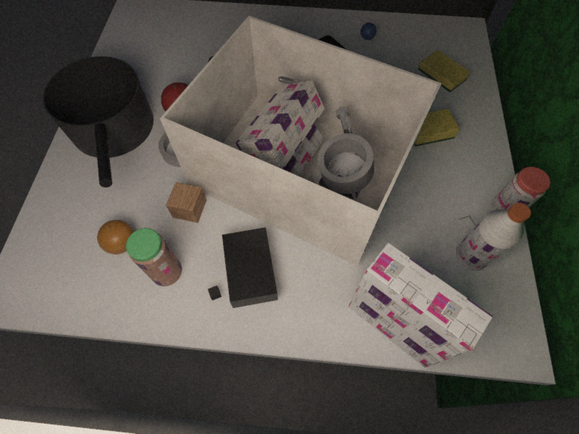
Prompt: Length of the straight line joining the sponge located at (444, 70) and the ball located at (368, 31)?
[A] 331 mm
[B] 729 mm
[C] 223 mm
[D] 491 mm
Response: [C]

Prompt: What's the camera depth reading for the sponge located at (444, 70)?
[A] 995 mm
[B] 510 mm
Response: [A]

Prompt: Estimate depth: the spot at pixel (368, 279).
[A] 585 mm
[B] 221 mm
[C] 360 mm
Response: [A]

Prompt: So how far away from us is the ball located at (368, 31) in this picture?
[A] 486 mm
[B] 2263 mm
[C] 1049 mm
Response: [C]

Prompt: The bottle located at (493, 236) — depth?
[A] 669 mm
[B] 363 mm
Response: [A]

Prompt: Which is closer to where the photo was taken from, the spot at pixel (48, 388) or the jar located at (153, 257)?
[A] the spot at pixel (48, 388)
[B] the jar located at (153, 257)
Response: [B]

